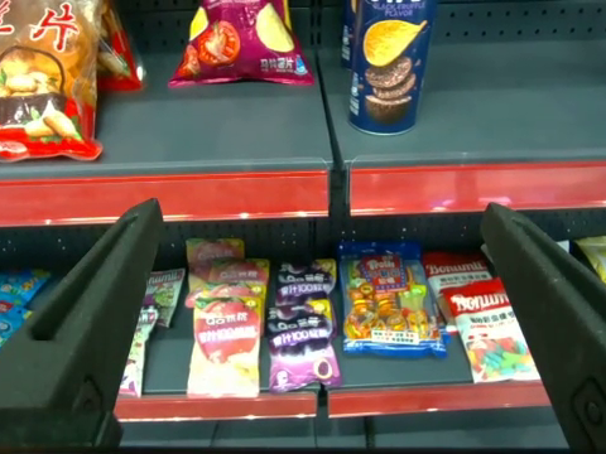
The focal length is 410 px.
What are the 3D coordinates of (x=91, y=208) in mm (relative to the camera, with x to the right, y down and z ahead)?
(-184, -16, 356)

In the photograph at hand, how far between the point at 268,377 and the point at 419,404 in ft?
0.79

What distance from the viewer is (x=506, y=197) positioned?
363 millimetres

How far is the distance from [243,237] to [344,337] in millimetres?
276

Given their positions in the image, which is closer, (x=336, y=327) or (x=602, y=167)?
(x=602, y=167)

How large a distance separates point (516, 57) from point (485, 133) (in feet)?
0.75

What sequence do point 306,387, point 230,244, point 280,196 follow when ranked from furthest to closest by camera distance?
point 230,244, point 306,387, point 280,196

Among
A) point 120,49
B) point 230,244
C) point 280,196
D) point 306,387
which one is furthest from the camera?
point 230,244

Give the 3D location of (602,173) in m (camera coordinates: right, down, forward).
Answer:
(0.256, -0.046, 0.359)

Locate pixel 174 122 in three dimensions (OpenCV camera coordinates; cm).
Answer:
(-12.9, -10.5, 41.5)

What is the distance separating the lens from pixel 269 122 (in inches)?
16.22

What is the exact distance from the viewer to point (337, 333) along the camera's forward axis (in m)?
0.69

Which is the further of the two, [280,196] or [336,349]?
[336,349]

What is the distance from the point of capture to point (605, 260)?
80.4cm

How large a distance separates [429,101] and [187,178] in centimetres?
27.1

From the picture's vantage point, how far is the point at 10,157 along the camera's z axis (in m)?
0.37

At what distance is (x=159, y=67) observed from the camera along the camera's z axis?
53.9 centimetres

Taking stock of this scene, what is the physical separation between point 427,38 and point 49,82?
330 millimetres

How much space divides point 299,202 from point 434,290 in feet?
1.52

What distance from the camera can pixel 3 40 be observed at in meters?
0.37

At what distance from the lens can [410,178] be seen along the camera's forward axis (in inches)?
13.88

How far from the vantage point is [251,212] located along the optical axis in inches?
13.96

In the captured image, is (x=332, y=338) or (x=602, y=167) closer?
(x=602, y=167)
